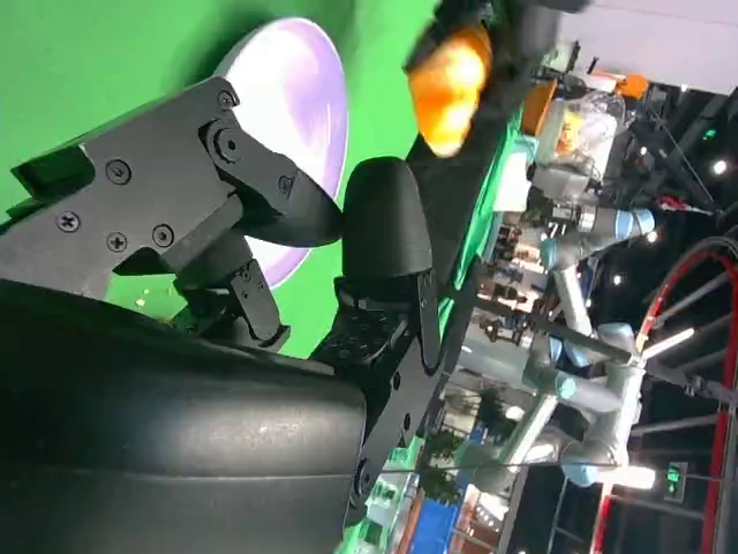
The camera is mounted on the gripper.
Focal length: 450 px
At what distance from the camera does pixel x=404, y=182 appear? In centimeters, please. 10.8 centimeters
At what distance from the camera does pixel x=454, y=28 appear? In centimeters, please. 23.7 centimeters
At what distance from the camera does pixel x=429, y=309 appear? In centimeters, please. 10.4 centimeters
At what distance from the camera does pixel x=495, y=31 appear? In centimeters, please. 24.3 centimeters
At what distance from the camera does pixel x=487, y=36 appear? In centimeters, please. 24.3 centimeters
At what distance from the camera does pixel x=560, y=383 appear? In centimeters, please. 100.7 centimeters
